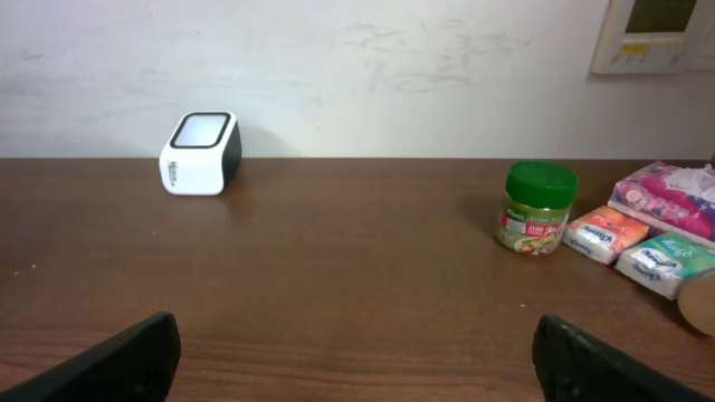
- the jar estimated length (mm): 99
